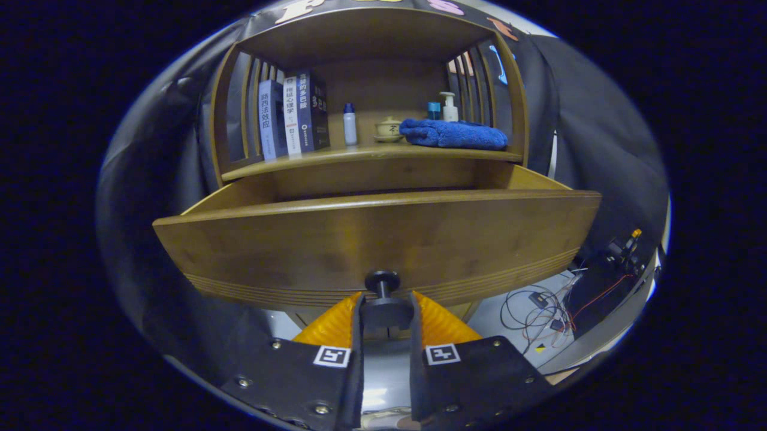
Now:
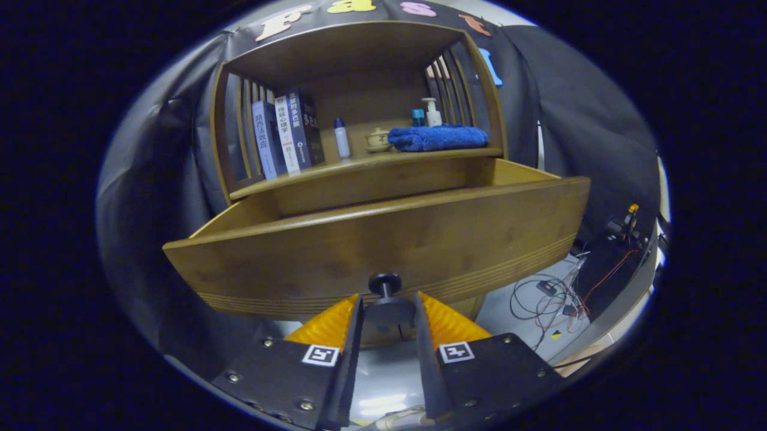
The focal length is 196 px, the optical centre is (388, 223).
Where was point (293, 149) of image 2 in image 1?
[296, 131]
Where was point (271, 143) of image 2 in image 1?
[274, 123]
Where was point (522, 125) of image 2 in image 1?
[538, 133]
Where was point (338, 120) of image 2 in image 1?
[349, 106]
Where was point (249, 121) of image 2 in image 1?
[254, 100]
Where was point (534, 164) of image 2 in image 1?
[545, 174]
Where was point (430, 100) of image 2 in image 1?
[448, 95]
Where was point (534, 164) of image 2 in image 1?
[545, 173]
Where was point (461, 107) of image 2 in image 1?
[482, 106]
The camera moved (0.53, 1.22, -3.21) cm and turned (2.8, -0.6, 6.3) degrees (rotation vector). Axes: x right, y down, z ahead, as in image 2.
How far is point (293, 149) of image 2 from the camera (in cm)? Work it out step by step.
Match in image 1: (296, 131)
Lens distortion: too large to triangulate
Depth ≈ 42.5 cm
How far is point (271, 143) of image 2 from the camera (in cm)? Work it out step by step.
Match in image 1: (274, 123)
Lens distortion: too large to triangulate
Depth ≈ 39.3 cm
